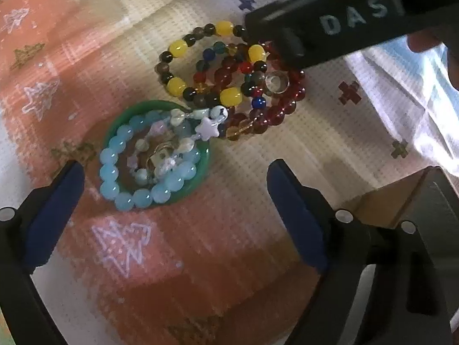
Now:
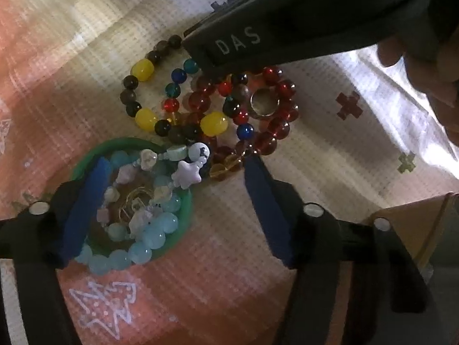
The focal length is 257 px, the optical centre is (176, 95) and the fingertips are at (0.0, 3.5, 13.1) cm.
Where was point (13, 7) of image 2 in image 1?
out of view
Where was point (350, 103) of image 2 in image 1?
[350, 91]
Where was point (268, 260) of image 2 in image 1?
[268, 216]
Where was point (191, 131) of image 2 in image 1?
[212, 99]
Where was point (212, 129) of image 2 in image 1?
[230, 101]
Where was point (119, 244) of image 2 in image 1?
[143, 186]
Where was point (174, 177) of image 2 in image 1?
[197, 130]
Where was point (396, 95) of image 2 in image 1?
[394, 91]
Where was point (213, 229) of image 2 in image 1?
[225, 183]
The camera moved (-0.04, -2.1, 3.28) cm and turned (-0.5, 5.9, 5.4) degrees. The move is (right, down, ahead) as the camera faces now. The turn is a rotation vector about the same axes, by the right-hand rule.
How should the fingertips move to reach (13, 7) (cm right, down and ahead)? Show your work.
In image 1: out of view, so can't triangulate
Depth by eye ~ 20.7 cm
Right of the camera ~ -16.1 cm
Down from the camera ~ -8.7 cm
From the fingertips = (right, down, depth) - fingertips = (-16.1, -8.7, 20.7) - (0.0, 3.5, 13.1) = (-16.1, -12.2, 7.6) cm
Would the fingertips close on that exact spot? no
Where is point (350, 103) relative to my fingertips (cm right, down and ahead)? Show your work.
In image 1: (350, 91)
Lens distortion: too large to triangulate
Depth by eye ~ 13.8 cm
Right of the camera ~ 11.2 cm
Down from the camera ~ 0.5 cm
From the fingertips = (right, down, depth) - fingertips = (11.2, 0.5, 13.8) - (0.0, 3.5, 13.1) = (11.2, -3.0, 0.7) cm
Would the fingertips close on that exact spot? no
